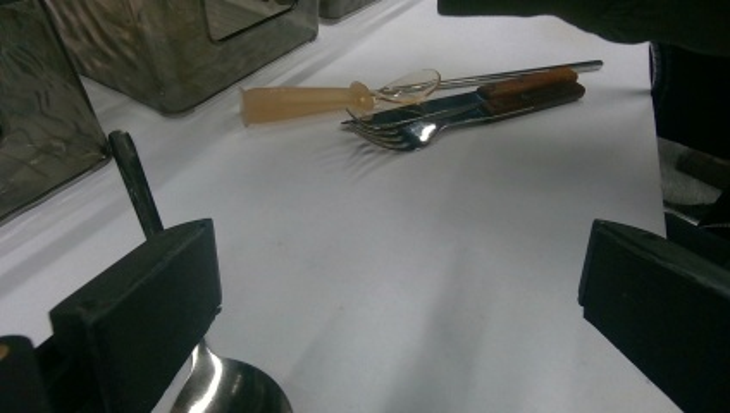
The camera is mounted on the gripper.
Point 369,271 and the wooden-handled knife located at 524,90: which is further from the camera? the wooden-handled knife located at 524,90
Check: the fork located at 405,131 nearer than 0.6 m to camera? yes
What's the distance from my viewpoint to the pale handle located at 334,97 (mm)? around 226 mm
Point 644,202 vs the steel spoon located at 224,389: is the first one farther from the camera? yes
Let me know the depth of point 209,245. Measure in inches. around 3.1 in
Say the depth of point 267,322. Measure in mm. around 137 mm
